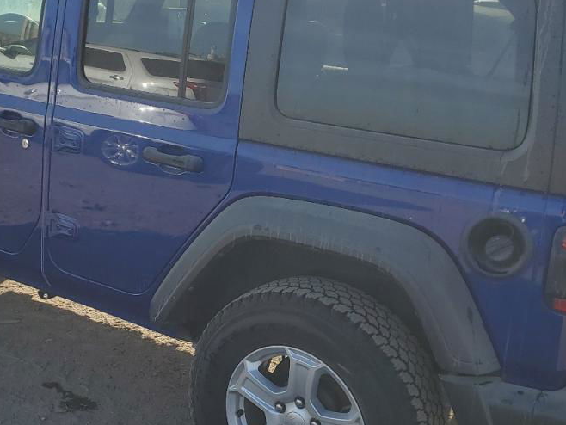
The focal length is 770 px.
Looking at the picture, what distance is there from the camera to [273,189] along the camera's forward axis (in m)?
2.56

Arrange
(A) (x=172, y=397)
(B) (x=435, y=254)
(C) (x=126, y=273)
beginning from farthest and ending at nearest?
(A) (x=172, y=397), (C) (x=126, y=273), (B) (x=435, y=254)

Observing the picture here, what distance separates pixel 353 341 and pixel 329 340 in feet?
0.25

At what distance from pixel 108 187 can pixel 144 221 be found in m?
0.21

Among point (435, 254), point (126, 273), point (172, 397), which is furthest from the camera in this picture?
point (172, 397)

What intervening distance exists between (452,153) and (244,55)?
79 cm

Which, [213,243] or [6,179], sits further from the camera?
[6,179]

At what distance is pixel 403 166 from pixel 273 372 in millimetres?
1102

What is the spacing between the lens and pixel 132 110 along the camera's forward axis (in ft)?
9.37

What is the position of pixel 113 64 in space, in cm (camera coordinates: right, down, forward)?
(-66, -57, 295)

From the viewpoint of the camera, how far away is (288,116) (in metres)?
2.56

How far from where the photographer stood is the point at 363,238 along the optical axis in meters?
2.39

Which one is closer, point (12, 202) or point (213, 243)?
point (213, 243)

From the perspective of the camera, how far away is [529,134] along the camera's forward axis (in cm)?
219

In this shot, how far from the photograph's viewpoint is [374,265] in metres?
2.39

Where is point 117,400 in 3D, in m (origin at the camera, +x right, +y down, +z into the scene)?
(-0.74, 0.84, 3.45)

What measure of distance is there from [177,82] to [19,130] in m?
0.78

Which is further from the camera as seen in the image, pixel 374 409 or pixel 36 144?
pixel 36 144

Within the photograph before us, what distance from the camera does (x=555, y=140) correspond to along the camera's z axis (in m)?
2.16

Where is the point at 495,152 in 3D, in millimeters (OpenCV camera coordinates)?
(603, -171, 2239)

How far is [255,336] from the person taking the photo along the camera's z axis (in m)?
2.55

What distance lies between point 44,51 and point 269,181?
119cm

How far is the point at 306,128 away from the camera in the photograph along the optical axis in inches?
99.3
